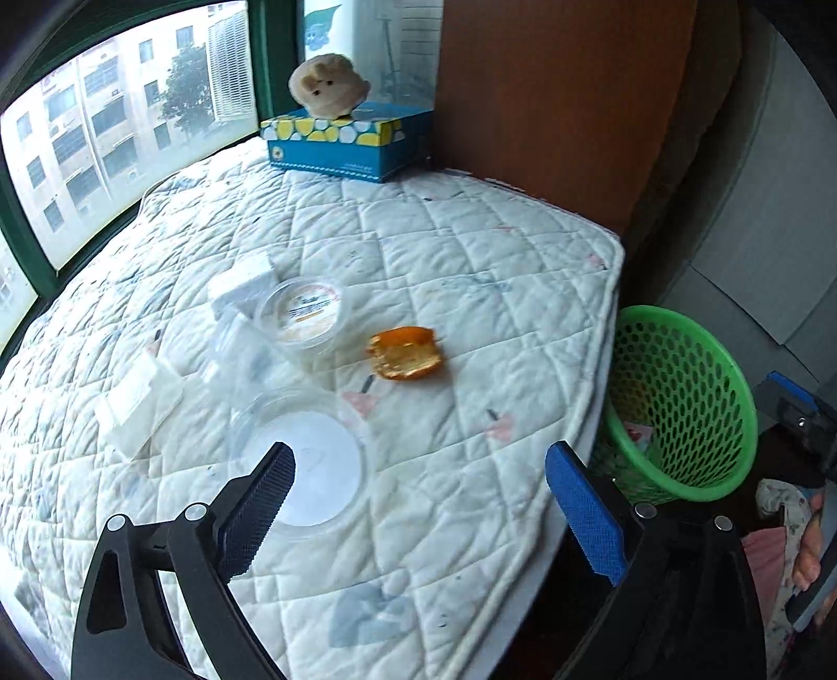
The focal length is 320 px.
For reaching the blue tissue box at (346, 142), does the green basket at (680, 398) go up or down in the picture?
up

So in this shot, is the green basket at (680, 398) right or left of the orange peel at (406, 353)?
right

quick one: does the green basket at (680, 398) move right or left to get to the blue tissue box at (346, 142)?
left

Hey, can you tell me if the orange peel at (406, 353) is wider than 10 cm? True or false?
false

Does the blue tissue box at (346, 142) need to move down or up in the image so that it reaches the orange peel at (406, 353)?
down

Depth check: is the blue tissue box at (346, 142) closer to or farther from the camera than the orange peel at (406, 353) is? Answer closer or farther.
farther

